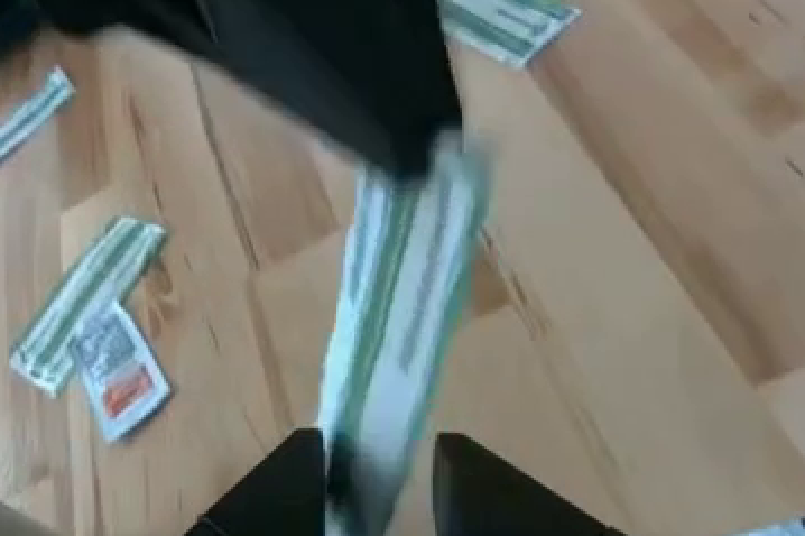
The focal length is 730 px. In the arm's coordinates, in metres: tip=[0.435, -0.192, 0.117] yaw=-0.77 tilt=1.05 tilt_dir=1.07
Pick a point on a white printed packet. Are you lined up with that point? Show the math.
White printed packet: at (126, 386)
Spot straight below the gripper: (391, 474)
Error right in the picture ≈ -0.145 m
Error up in the picture ≈ 0.113 m
Picture right, in the arm's axes = (cos(yaw), sin(yaw)) = (cos(-0.77), sin(-0.77)) = (0.718, -0.696)
Picture up, in the arm's axes = (-sin(yaw), cos(yaw)) = (0.696, 0.718)
Move = error right × picture right + error up × picture up = -0.145 × (0.718, -0.696) + 0.113 × (0.696, 0.718) = (-0.025, 0.182) m
Goal = tip + move = (0.435, -0.192) + (-0.025, 0.182) = (0.410, -0.010) m
Length of the move = √((-0.025)² + 0.182²) = 0.184 m
Lined up (within 0.02 m)? 0.184 ≥ 0.02, so no
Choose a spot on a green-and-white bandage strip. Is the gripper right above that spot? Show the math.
Green-and-white bandage strip: at (106, 272)
Spot straight below the gripper: (391, 474)
Error right in the picture ≈ -0.164 m
Error up in the picture ≈ 0.179 m
Picture right, in the arm's axes = (cos(yaw), sin(yaw)) = (cos(-0.77), sin(-0.77)) = (0.718, -0.696)
Picture up, in the arm's axes = (-sin(yaw), cos(yaw)) = (0.696, 0.718)
Move = error right × picture right + error up × picture up = -0.164 × (0.718, -0.696) + 0.179 × (0.696, 0.718) = (0.007, 0.243) m
Goal = tip + move = (0.435, -0.192) + (0.007, 0.243) = (0.442, 0.051) m
Length of the move = √(0.007² + 0.243²) = 0.243 m
Lined up (within 0.02 m)? 0.243 ≥ 0.02, so no
